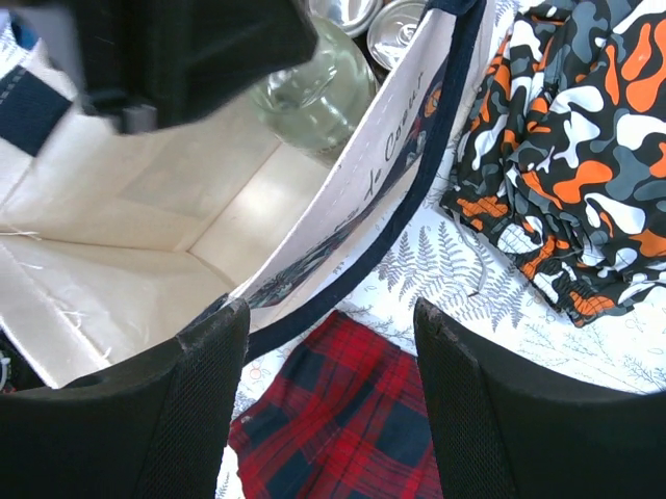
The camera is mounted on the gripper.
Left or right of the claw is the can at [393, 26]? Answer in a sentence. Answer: From the hand's current position, the can at [393, 26] is to the right.
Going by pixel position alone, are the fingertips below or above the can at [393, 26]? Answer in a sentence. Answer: The fingertips appear below the can at [393, 26] in the image.
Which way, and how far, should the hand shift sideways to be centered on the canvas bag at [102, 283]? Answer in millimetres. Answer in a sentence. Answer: Compared with the fingertips, the canvas bag at [102, 283] sits off to the side by 144 mm left.
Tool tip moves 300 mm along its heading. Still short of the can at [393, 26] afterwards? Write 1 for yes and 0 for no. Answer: 0
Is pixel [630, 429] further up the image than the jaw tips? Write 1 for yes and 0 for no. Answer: 0.
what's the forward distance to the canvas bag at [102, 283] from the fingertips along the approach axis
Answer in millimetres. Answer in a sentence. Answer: Along the tool axis, the canvas bag at [102, 283] sits beyond the tool tip by 68 mm.
